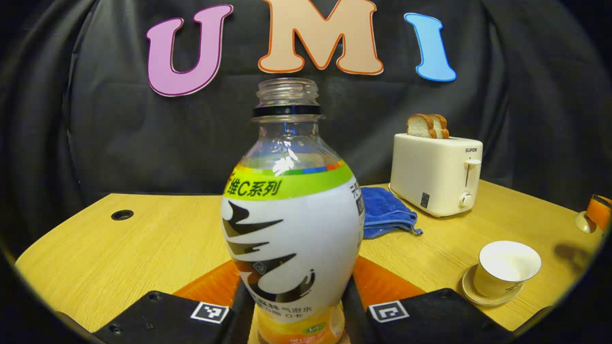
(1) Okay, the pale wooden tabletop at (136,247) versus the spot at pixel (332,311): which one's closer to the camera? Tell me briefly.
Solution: The spot at pixel (332,311) is in front.
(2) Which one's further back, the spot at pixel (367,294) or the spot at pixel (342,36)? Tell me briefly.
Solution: The spot at pixel (342,36), it's more distant.
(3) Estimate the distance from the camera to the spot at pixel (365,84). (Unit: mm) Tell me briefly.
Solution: Approximately 573 millimetres.
